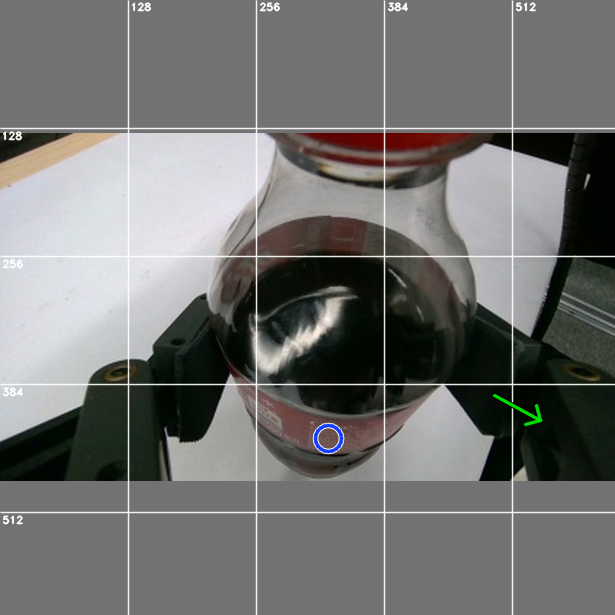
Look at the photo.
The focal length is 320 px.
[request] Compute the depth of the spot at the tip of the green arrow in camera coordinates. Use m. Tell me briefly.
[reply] Looks like 0.070 m.
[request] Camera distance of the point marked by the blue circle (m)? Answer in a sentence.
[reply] The depth is 0.078 m.
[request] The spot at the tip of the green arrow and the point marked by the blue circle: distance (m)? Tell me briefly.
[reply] approx 0.048 m
